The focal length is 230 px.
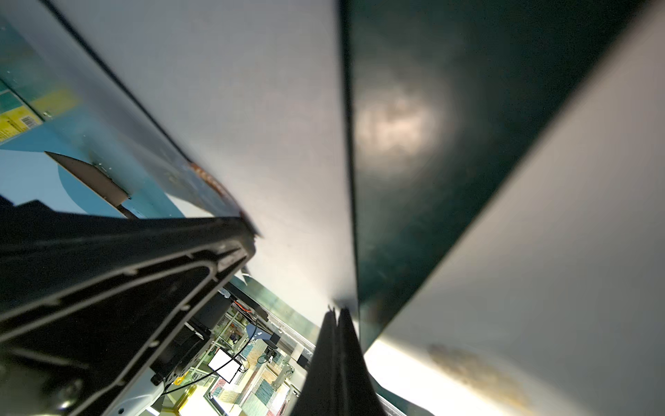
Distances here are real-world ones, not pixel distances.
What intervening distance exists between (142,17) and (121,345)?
0.297ft

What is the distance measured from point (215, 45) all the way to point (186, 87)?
0.047 feet

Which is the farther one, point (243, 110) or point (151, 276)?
point (151, 276)

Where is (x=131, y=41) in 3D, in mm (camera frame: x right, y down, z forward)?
(-39, -28, 45)

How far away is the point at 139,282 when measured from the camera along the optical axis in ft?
0.217

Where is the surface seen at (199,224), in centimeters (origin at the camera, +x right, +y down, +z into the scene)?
(-4.3, 0.9, 7.5)

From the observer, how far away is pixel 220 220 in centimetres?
8.0

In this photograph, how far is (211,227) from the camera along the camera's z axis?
7.7 centimetres

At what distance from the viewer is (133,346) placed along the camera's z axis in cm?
7.6

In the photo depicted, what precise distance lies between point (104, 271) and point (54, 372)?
34 mm

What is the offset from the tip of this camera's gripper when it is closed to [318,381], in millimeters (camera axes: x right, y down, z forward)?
(-4, -4, -32)

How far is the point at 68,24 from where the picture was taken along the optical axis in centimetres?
5.2

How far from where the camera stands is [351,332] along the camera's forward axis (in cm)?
7.9

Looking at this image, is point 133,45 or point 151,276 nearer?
point 133,45

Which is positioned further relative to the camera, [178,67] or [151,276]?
[151,276]

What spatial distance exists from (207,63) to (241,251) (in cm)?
6.4

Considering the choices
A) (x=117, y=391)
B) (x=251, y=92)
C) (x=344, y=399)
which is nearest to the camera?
(x=251, y=92)

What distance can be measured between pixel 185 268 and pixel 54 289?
2.6 centimetres

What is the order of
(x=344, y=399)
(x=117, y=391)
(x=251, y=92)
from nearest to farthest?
(x=251, y=92) → (x=344, y=399) → (x=117, y=391)

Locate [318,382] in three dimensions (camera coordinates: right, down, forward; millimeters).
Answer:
(-4, 47, 62)

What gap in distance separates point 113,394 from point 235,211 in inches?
2.73

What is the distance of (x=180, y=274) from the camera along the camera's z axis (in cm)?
8.1

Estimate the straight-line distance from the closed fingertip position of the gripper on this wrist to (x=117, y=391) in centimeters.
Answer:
7.7

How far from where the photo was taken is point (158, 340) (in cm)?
8.6

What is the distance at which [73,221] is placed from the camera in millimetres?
68
